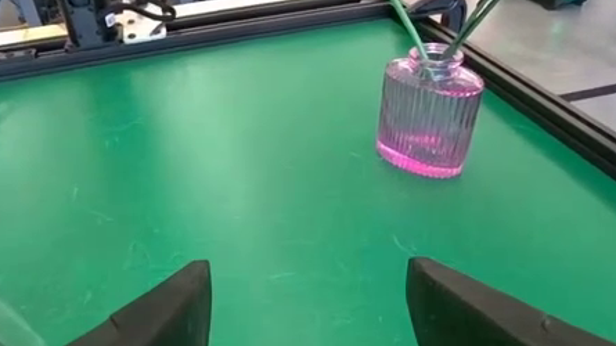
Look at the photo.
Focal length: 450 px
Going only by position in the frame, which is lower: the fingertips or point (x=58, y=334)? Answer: Point (x=58, y=334)
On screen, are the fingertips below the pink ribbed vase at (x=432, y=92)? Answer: Yes
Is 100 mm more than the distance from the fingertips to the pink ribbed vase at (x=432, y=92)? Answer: No
